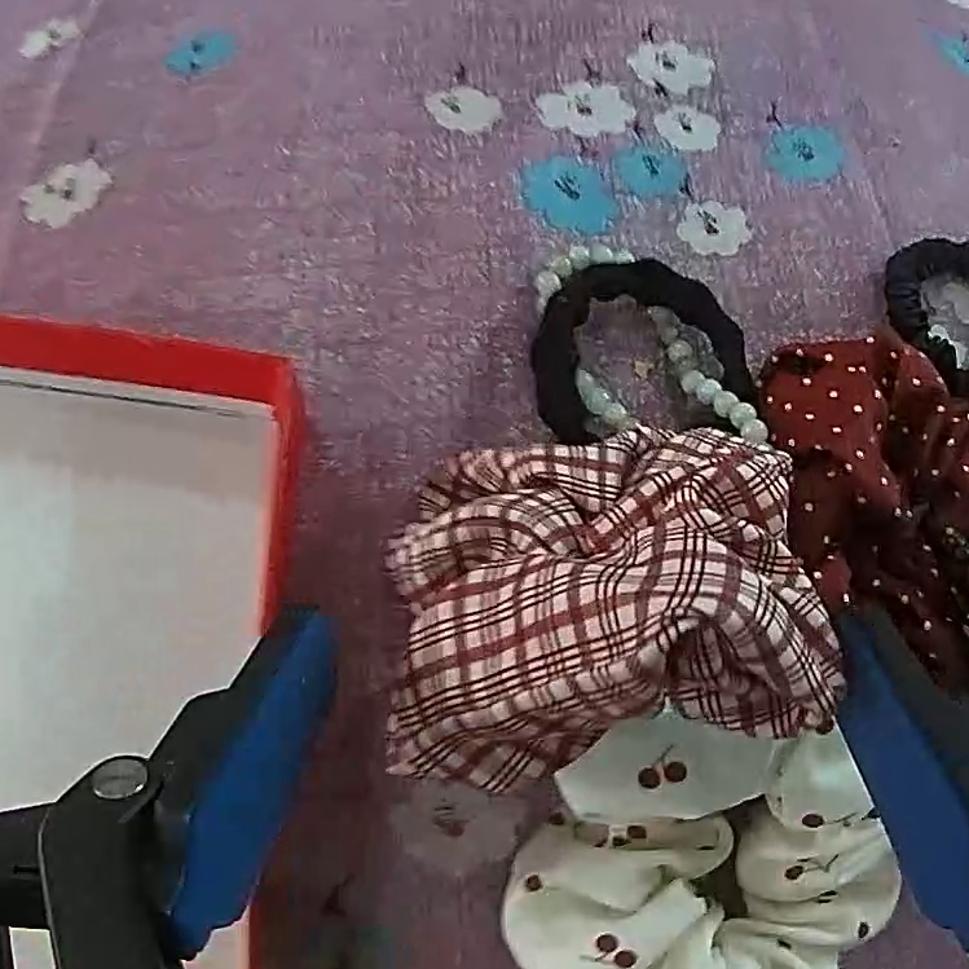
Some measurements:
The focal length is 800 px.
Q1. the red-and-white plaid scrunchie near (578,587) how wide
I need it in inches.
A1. Maybe 2.4 in.

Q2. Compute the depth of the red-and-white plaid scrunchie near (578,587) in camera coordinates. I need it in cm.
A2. About 11.0 cm.

